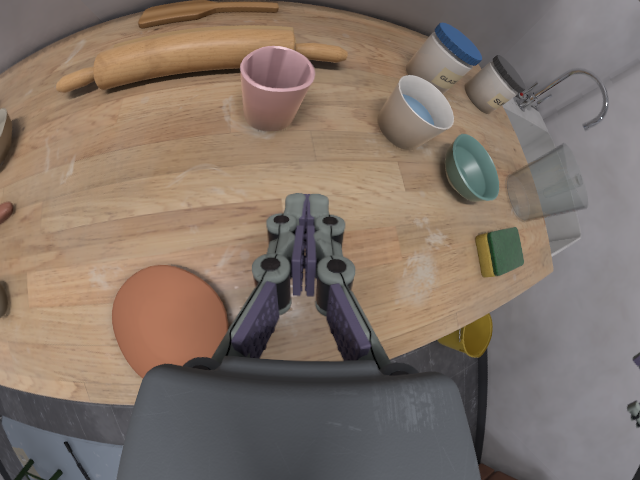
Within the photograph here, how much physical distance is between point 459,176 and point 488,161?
0.098 meters

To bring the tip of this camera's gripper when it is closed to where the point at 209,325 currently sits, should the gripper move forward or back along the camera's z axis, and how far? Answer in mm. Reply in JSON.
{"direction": "forward", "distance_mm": 61}

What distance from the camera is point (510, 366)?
3.686ft

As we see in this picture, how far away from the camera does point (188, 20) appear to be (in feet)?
0.849

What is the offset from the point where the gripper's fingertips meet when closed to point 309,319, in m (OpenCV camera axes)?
(-0.003, 0.087, 0.097)

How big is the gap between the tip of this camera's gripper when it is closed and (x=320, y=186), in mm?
137

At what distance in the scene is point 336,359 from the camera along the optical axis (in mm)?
236

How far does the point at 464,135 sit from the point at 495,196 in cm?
9.8

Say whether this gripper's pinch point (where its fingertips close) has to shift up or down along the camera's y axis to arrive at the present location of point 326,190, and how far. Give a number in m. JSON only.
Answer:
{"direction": "up", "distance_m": 0.045}

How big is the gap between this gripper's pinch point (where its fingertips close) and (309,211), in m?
0.012

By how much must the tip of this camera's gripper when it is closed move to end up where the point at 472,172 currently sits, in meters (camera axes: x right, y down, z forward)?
(0.248, -0.097, 0.194)

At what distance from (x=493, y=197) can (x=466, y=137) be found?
0.314 ft

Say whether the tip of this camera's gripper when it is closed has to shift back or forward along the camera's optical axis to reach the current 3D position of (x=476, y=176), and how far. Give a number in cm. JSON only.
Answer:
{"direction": "forward", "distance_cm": 19.2}

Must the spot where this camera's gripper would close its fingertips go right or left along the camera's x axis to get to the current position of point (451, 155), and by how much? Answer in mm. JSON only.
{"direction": "right", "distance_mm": 180}

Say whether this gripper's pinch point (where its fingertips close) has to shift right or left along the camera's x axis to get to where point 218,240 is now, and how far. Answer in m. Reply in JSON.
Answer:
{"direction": "left", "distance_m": 0.089}

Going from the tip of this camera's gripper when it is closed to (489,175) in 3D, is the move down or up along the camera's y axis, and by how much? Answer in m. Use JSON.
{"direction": "up", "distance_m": 0.091}

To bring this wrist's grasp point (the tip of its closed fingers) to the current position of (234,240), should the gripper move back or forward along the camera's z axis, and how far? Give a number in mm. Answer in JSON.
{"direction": "forward", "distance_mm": 91}

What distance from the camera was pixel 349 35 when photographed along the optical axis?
34.3cm

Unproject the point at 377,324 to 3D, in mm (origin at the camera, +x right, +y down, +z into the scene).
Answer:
(62, 92, 256)

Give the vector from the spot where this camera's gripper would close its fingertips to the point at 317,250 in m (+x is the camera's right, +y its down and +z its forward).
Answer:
(0.007, 0.013, -0.030)
